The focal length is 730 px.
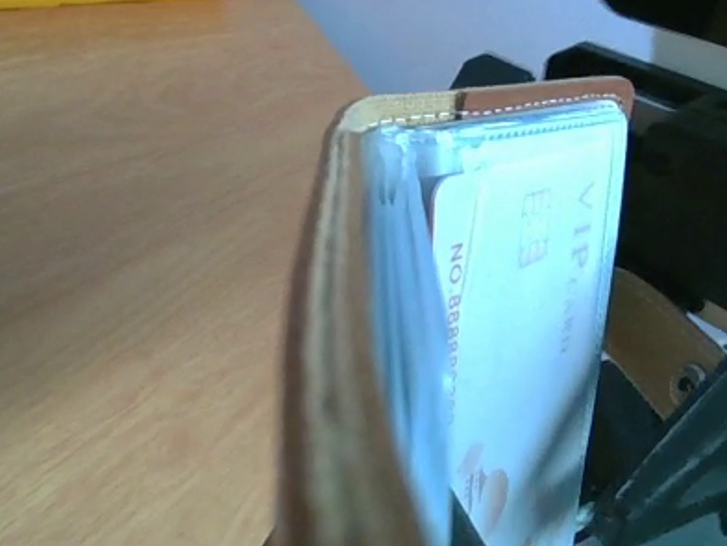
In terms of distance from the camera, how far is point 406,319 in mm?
92

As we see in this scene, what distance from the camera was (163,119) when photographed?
51.6cm

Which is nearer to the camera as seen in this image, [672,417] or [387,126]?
[387,126]

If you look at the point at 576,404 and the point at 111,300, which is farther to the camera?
the point at 111,300

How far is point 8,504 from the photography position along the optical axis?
0.31 m

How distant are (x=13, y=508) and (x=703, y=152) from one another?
30.0 cm

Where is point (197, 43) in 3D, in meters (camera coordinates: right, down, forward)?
(-0.137, -0.190, 0.596)

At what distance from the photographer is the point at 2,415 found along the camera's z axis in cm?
32.8

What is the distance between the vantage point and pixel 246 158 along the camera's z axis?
557 millimetres

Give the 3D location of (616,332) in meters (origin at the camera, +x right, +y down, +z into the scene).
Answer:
(0.064, 0.015, 0.181)

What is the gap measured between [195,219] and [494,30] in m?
0.40

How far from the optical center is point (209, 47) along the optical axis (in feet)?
1.99

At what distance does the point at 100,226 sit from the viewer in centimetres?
42.4

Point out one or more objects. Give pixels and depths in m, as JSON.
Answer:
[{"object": "whitish card", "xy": [522, 347], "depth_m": 0.117}]

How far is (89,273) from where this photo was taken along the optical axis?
0.40m

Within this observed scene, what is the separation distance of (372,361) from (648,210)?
0.11m

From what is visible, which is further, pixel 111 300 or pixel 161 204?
pixel 161 204

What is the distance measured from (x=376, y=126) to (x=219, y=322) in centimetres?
37.0
